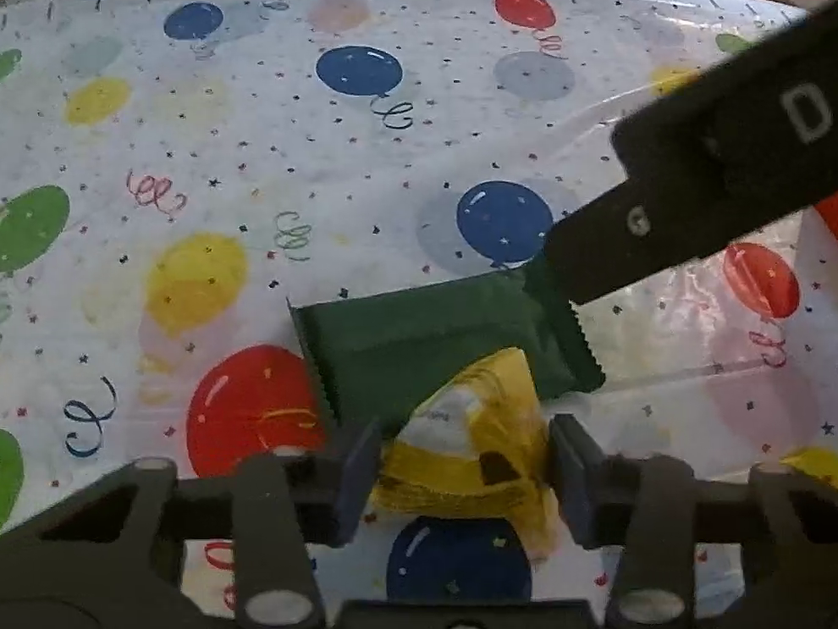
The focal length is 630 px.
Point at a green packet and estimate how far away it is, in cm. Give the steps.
Location: (379, 354)
Endpoints: (313, 377), (578, 322)
Size in the image = √((578 − 313)² + (377 − 322)²) = 271 px
Real size ≈ 8.2 cm
Distance = focal length × real size / size in the image = 630 × 8.2 / 271 = 19.1 cm
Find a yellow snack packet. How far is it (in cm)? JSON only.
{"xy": [469, 453], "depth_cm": 13.4}
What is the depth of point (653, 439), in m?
0.18
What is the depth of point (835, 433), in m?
0.19
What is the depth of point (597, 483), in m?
0.10
